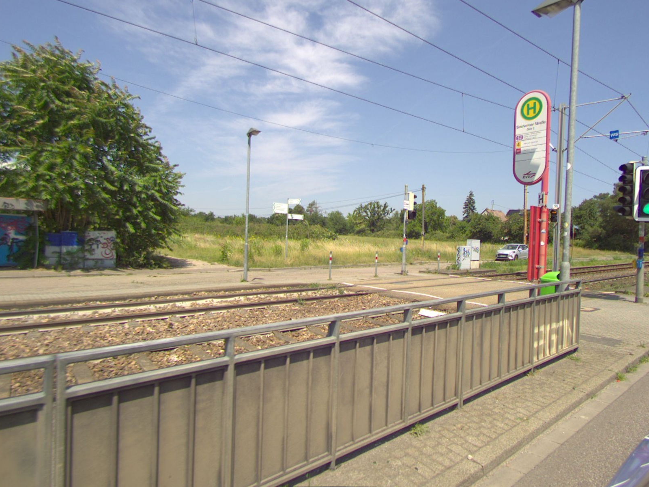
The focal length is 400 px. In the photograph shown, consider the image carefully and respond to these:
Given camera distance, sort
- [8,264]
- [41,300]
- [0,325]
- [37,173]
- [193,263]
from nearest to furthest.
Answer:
[0,325], [41,300], [37,173], [8,264], [193,263]

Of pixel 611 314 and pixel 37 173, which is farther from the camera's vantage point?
pixel 37 173

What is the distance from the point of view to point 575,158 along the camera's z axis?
16.6 feet

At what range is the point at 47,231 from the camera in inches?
615

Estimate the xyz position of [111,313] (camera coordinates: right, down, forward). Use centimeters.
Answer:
(-434, 137, 836)

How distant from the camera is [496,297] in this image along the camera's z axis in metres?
10.6

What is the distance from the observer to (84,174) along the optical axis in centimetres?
1473

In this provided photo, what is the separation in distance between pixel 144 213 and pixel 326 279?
27.2 feet

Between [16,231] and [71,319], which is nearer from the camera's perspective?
[71,319]

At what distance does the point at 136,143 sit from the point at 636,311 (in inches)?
750

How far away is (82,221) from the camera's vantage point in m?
16.3

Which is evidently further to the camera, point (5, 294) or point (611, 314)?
point (5, 294)

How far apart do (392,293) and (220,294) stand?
4.53 meters

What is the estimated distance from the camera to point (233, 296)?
10.3 meters

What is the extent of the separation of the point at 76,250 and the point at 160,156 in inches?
209

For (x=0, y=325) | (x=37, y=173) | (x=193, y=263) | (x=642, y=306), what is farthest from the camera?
(x=193, y=263)

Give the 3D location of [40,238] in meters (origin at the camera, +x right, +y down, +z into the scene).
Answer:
(-10.50, -0.20, 15.20)

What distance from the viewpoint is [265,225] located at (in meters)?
53.9

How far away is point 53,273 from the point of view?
14591mm

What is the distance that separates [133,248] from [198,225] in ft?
170

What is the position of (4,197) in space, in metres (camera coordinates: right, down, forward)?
(-11.66, -1.62, 14.98)

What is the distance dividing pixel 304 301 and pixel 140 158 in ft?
37.7

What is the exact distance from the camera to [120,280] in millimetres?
13710
